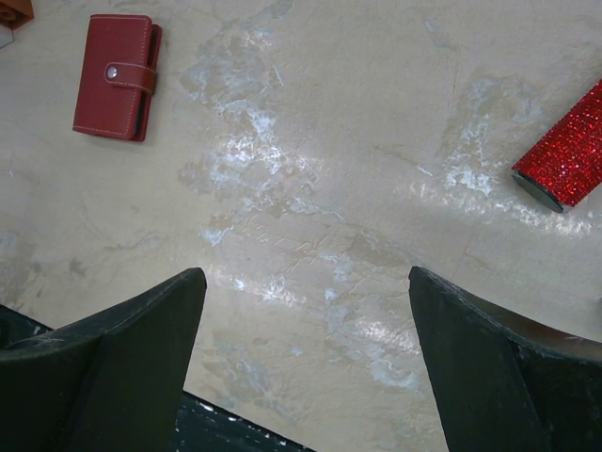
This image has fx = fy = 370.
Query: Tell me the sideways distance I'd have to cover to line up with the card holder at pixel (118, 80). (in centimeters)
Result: Left 16.0 centimeters
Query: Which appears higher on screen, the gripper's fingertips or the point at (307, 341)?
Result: The gripper's fingertips
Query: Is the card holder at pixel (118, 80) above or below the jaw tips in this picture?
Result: Above
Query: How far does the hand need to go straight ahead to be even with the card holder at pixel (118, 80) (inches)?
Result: 8.5 inches
